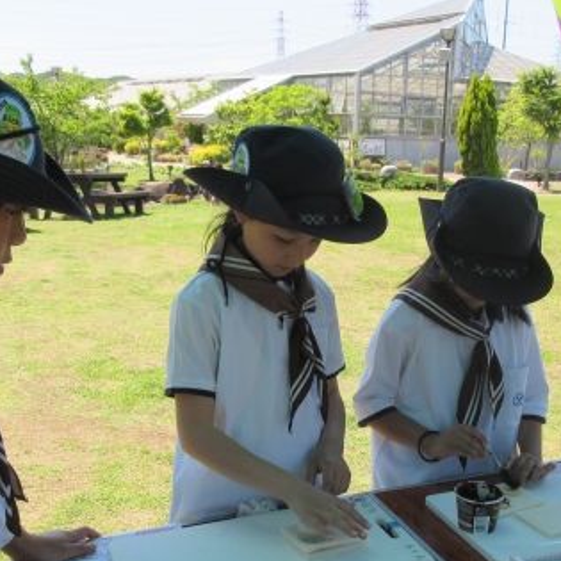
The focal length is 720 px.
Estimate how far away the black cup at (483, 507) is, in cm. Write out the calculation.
Edges: (455, 501), (507, 501)
Actual span: about 11.9 cm
Apparent span = 507 - 455 = 52 px
Depth = focal length * actual span / apparent span = 720 * 11.9 / 52 = 164.8 cm
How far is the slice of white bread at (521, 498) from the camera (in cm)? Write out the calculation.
Edges: (502, 504), (543, 504)
Actual span: about 10.5 cm
Apparent span = 543 - 502 = 41 px
Depth = focal length * actual span / apparent span = 720 * 10.5 / 41 = 184.4 cm
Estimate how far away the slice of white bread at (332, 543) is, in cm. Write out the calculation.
Edges: (282, 531), (364, 543)
Actual span: about 17.6 cm
Apparent span = sqrt((364 - 282)^2 + (543 - 531)^2) = 83 px
Depth = focal length * actual span / apparent span = 720 * 17.6 / 83 = 152.7 cm
